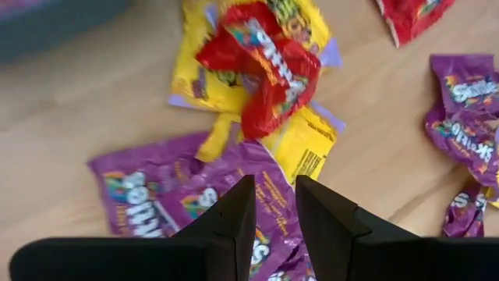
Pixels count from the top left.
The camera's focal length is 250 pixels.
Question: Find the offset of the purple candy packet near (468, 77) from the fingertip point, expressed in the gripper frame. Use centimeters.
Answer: Right 18.4 centimeters, up 3.4 centimeters and forward 13.4 centimeters

